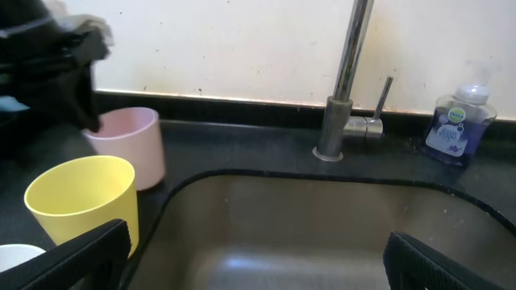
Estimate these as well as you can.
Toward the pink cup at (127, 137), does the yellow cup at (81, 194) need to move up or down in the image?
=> up
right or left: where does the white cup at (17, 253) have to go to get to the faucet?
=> right
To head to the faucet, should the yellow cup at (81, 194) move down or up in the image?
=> up
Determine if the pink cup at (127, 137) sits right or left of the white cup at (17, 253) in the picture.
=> right
